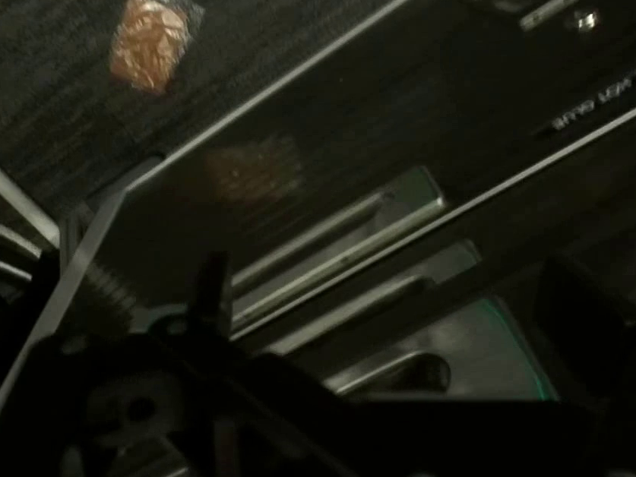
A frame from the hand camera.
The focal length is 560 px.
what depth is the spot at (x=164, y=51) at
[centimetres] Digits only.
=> 110.2
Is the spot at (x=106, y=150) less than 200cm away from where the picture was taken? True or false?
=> true
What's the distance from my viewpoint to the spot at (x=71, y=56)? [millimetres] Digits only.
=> 1089
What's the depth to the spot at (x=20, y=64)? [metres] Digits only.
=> 1.085
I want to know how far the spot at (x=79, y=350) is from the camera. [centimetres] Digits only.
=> 10.2
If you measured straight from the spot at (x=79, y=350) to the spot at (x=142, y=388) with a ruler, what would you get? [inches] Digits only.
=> 0.6
